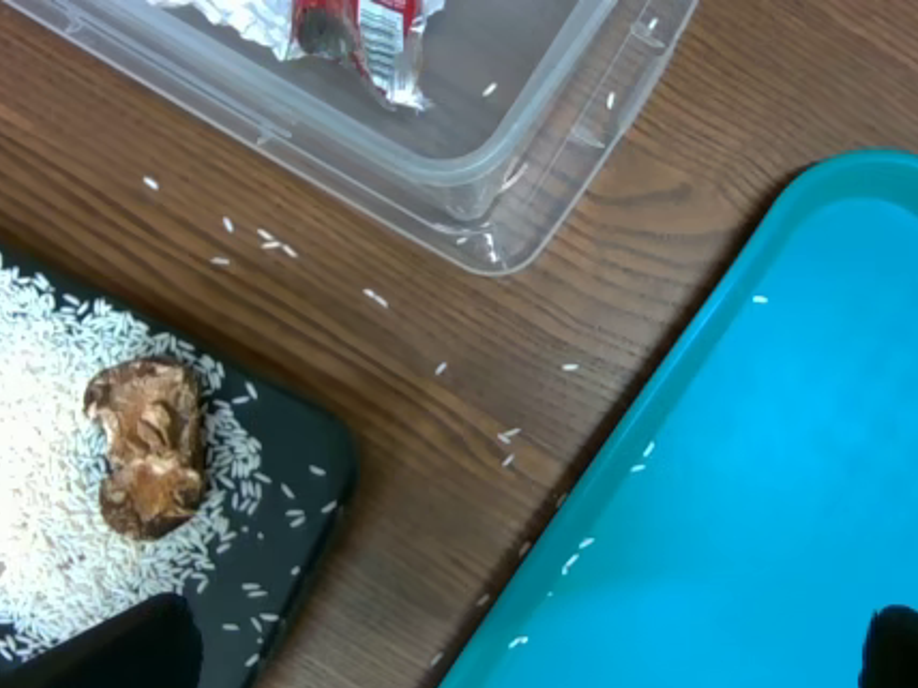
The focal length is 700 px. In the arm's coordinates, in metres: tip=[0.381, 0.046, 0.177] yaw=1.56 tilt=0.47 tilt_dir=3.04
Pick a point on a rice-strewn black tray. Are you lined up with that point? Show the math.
Rice-strewn black tray: pixel (271, 558)
Going straight down, the gripper lands at: (509, 479)
Offset right in the picture: about -0.093 m
Offset up in the picture: about -0.031 m
Picture right, in the arm's axes = (cos(yaw), sin(yaw)) = (cos(1.56), sin(1.56)) = (0.011, 1.000)
Picture up, in the arm's axes = (-sin(yaw), cos(yaw)) = (-1.000, 0.011)
Move = offset right * picture right + offset up * picture up = -0.093 * (0.011, 1.000) + (-0.031) * (-1.000, 0.011) = (0.030, -0.093) m
Goal = tip + move = (0.381, 0.046) + (0.030, -0.093) = (0.411, -0.047) m
Distance to move = sqrt(0.030^2 + (-0.093)^2) = 0.098 m
Lined up (within 0.02 m)? 0.098 >= 0.02, so no
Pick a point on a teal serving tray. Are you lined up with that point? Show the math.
Teal serving tray: pixel (914, 436)
Going straight down, the gripper lands at: (509, 479)
Offset right in the picture: about 0.164 m
Offset up in the picture: about 0.018 m
Picture right, in the arm's axes = (cos(yaw), sin(yaw)) = (cos(1.56), sin(1.56)) = (0.011, 1.000)
Picture up, in the arm's axes = (-sin(yaw), cos(yaw)) = (-1.000, 0.011)
Move = offset right * picture right + offset up * picture up = 0.164 * (0.011, 1.000) + 0.018 * (-1.000, 0.011) = (-0.016, 0.164) m
Goal = tip + move = (0.381, 0.046) + (-0.016, 0.164) = (0.365, 0.210) m
Distance to move = sqrt((-0.016)^2 + 0.164^2) = 0.165 m
Lined up (within 0.02 m)? 0.165 >= 0.02, so no
